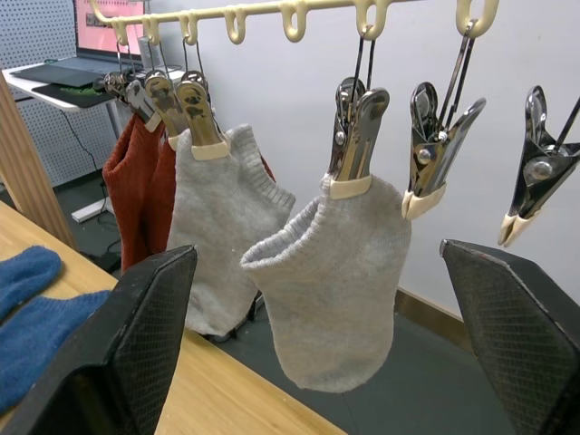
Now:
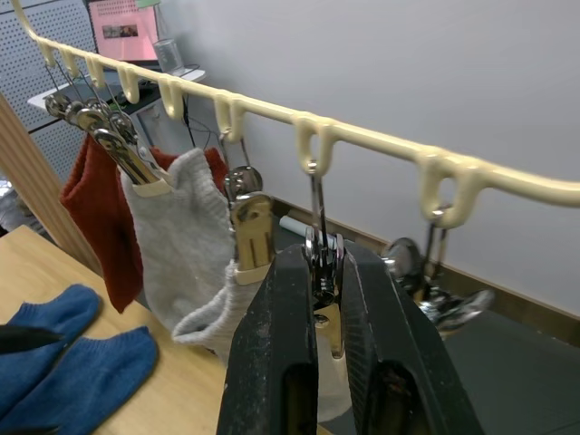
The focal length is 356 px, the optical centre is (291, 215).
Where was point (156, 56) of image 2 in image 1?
[139, 51]
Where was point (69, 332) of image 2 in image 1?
[25, 290]
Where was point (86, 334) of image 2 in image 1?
[44, 294]
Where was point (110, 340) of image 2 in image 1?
[71, 300]
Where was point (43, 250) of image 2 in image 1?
[1, 213]
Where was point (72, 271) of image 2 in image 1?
[32, 235]
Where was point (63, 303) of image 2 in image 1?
[22, 262]
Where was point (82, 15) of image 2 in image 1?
[64, 0]
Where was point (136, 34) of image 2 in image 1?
hidden
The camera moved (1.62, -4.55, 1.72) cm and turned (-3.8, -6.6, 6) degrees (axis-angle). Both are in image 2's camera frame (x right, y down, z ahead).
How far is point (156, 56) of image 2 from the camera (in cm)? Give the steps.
Match in image 1: (139, 51)
Lens distortion: small
Without the rotation = (139, 51) rotated by (3.8, 6.6, -6) degrees = (164, 44)
Parallax in y = 44 - 56 = -12 px
Pixels from centre = 44 - 215 = -171 px
Depth = (focal length * move down - pixels from centre * move ahead) / parallax = (356 * (-4.55) - (-171) * 1.72) / (-12) = (-1619.8 - (-294.12)) / (-12) = -1325.68 / (-12) = 110.5 cm
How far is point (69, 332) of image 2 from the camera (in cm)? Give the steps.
Match in image 1: (25, 290)
Lens distortion: small
Without the rotation = (25, 290) rotated by (3.8, 6.6, -6) degrees = (94, 284)
Parallax in y = 284 - 332 = -48 px
Pixels from centre = 284 - 215 = 69 px
Depth = (focal length * move down - pixels from centre * move ahead) / parallax = (356 * (-4.55) - 69 * 1.72) / (-48) = (-1619.8 - 118.68) / (-48) = -1738.48 / (-48) = 36.2 cm
